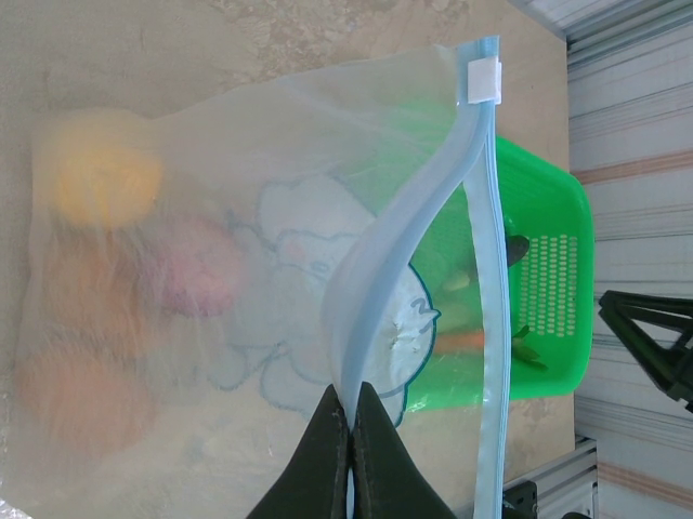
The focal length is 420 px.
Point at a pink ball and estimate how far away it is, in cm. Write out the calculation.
Pixel: (193, 264)
Edge pixels: (151, 249), (242, 286)
Size in pixels = √((242 - 151)² + (286 - 249)²) = 98 px
True size ≈ 7.6 cm
Depth = focal length × true size / size in pixels = 420 × 7.6 / 98 = 32.6 cm
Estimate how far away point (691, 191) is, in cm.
64.9
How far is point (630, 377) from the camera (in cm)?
70.4
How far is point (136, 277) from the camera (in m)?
0.31
